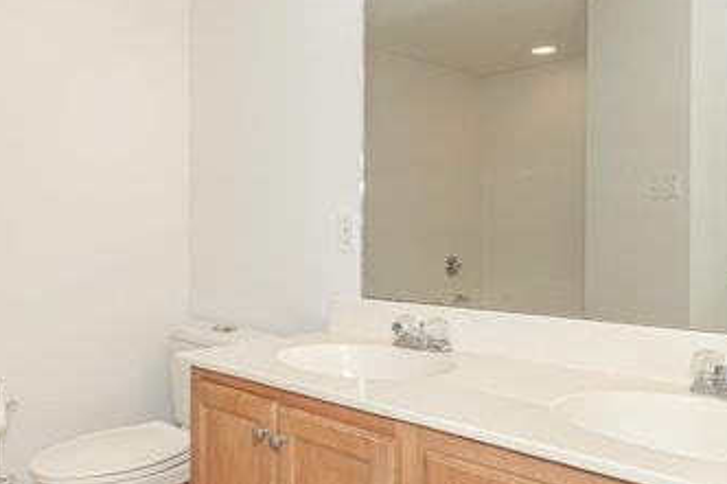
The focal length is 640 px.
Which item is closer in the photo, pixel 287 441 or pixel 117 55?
pixel 287 441

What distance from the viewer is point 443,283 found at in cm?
179

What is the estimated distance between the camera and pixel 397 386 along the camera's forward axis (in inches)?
49.7

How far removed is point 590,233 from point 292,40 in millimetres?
1181

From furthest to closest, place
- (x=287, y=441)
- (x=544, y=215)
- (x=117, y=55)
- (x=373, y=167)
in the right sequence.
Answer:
(x=117, y=55), (x=373, y=167), (x=544, y=215), (x=287, y=441)

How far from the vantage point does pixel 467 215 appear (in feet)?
5.86

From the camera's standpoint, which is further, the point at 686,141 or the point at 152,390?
the point at 152,390

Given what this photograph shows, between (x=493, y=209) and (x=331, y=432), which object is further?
(x=493, y=209)

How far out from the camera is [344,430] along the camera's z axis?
3.97ft

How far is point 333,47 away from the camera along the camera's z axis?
2044 mm

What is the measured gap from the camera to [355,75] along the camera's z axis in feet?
6.52

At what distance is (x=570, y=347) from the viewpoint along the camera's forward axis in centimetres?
150

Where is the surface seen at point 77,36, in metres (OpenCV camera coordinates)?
(-1.03, -0.74, 2.25)

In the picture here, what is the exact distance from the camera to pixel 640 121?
1484mm

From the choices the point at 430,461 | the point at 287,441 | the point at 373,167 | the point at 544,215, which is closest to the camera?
the point at 430,461

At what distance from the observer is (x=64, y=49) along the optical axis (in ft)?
7.25

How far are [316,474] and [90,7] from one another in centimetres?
190

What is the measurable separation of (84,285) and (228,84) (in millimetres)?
920

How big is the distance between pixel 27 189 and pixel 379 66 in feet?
4.11

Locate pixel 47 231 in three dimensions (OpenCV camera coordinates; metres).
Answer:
(-1.12, -0.04, 2.16)

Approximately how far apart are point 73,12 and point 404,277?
152 centimetres

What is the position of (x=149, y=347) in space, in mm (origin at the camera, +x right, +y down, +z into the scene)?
(-848, 416, 2447)

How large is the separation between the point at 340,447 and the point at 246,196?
1.31m
